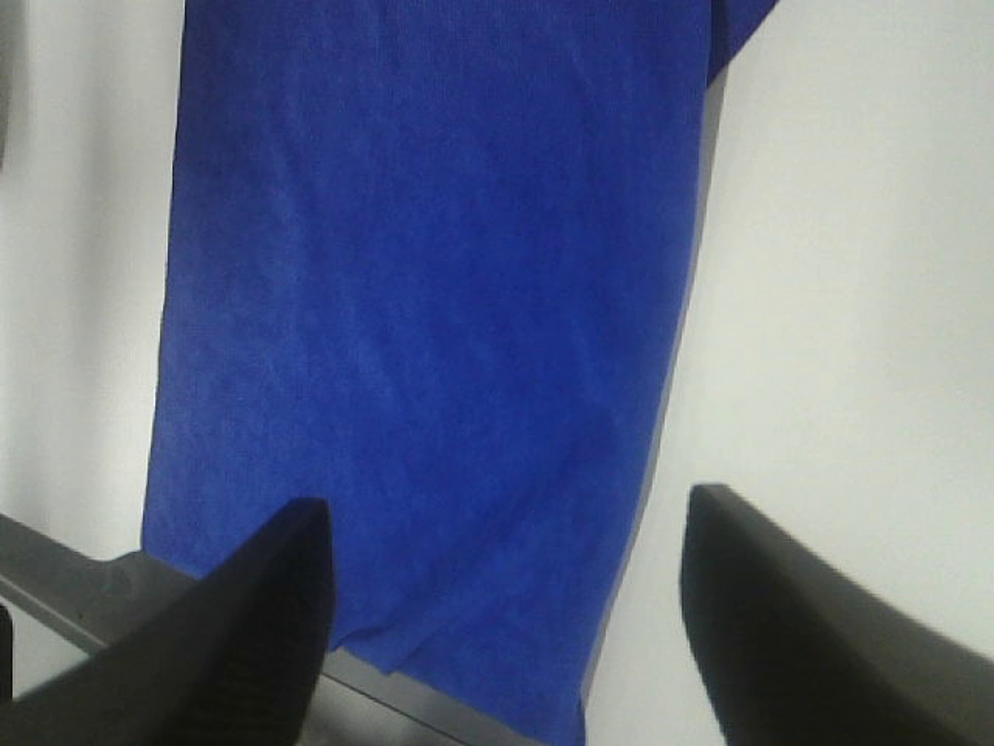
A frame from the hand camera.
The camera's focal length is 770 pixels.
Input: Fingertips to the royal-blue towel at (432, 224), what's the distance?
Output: 273 millimetres
